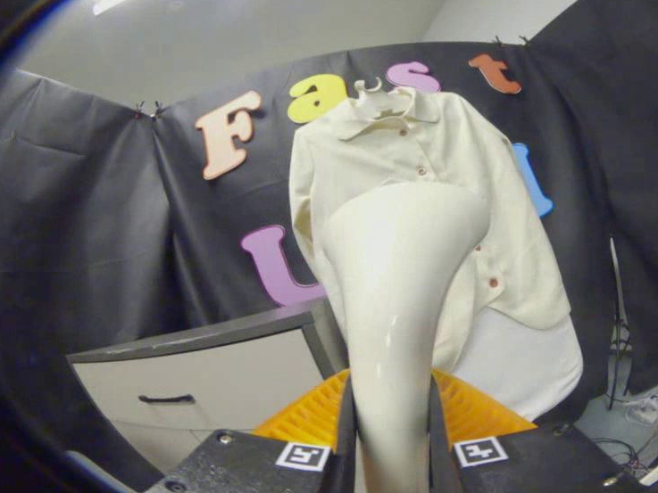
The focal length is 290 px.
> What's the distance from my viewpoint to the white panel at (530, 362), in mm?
Looks like 411 millimeters.
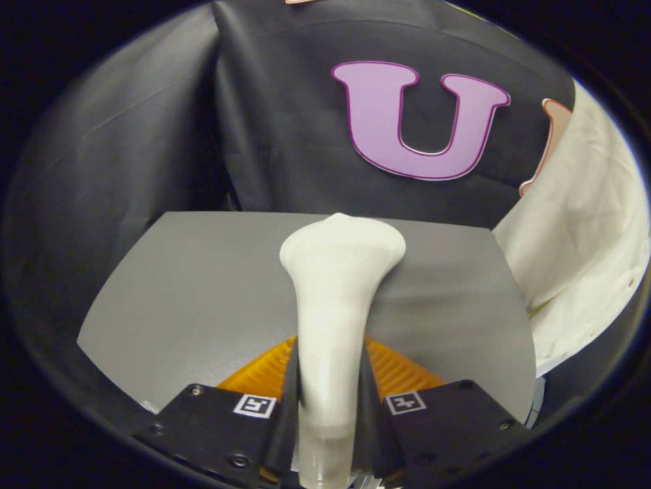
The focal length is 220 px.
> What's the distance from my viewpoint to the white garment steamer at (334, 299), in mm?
Looks like 153 millimeters.
